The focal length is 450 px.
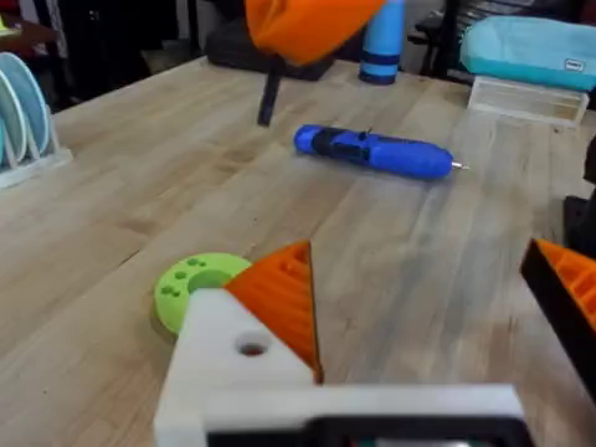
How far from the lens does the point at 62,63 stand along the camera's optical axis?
2537mm

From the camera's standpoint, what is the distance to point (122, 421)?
0.295 m

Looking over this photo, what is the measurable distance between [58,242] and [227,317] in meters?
0.341

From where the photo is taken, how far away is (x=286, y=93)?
80.2cm

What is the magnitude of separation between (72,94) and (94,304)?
263.4 centimetres

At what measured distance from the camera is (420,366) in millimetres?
340

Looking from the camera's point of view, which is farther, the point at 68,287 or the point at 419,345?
the point at 68,287

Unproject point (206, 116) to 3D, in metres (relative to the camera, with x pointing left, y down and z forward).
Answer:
(0.140, -0.166, 0.705)

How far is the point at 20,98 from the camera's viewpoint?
50.4 centimetres

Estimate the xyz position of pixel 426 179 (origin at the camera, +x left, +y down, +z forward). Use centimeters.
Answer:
(-16.6, -5.7, 57.8)

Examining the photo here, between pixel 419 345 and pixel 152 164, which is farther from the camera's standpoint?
pixel 152 164

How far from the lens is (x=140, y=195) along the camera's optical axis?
512mm

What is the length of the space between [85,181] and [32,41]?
3.744 ft

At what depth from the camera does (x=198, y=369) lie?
0.467 ft

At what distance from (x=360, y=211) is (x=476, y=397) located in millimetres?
391

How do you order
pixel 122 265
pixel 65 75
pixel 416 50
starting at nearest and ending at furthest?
pixel 122 265 → pixel 416 50 → pixel 65 75

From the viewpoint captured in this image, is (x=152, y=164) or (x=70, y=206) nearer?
(x=70, y=206)

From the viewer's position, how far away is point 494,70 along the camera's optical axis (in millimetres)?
756

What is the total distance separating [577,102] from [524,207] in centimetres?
32.2

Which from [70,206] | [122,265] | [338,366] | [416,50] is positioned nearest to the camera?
[338,366]

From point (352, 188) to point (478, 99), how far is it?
39.1 centimetres

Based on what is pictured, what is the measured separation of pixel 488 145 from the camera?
676 millimetres

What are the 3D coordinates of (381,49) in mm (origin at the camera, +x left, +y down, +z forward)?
(-157, -325, 842)
